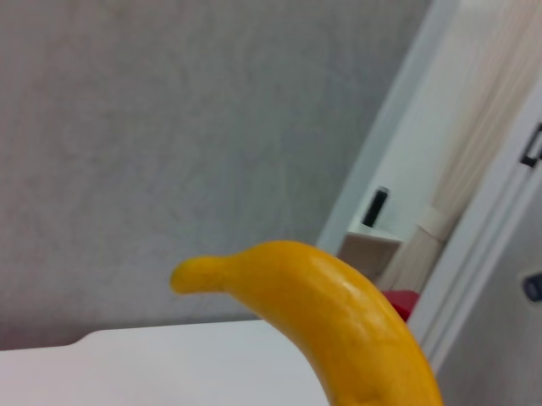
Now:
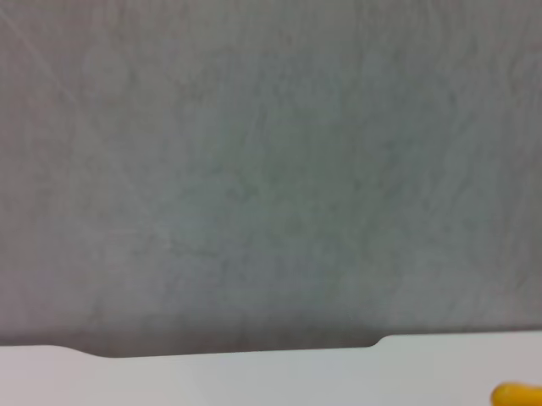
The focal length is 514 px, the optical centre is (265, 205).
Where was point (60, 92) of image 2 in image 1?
out of view
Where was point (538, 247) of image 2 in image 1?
[264, 239]
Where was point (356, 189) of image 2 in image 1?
[58, 164]
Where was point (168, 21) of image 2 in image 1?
out of view
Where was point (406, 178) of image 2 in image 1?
[124, 158]
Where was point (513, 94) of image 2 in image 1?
[243, 84]
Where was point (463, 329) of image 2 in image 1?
[186, 319]
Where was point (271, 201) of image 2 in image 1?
out of view
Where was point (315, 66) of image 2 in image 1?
out of view
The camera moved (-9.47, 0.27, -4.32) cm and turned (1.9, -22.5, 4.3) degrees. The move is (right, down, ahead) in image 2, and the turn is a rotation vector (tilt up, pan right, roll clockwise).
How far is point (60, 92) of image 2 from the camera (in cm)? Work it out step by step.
In image 1: out of view, so can't triangulate
Depth by eye ~ 40.8 cm
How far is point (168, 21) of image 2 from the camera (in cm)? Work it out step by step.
In image 1: out of view, so can't triangulate
Depth by eye ~ 41.8 cm
